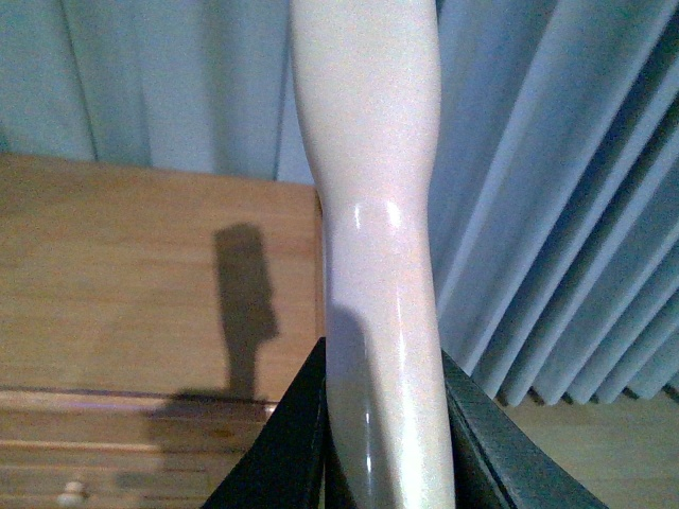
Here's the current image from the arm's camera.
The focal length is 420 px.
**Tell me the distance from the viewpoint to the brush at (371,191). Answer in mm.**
86 millimeters.

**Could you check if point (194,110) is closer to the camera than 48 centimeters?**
No.

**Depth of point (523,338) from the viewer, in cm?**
87.0 centimeters.

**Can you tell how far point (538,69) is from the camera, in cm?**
55.7 centimeters.

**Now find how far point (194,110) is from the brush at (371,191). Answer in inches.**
23.6 inches.

